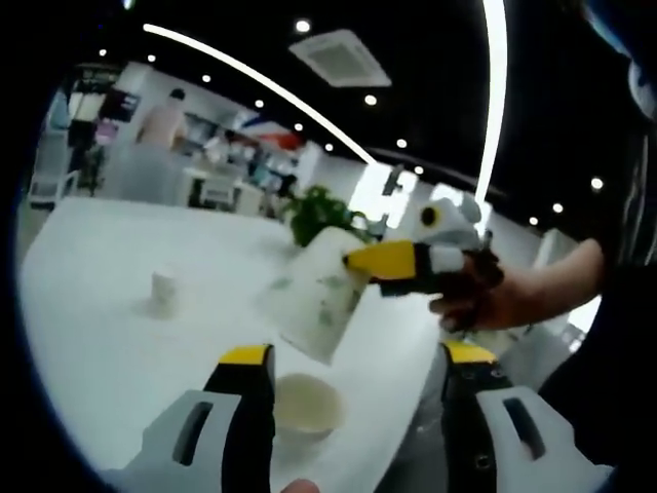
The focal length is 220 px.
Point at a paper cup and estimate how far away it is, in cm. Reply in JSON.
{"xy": [311, 302], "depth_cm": 12.7}
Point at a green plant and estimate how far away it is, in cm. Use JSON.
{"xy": [315, 211], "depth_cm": 76.0}
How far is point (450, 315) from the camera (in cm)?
21.2
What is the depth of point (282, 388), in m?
0.17
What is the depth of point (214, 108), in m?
3.33
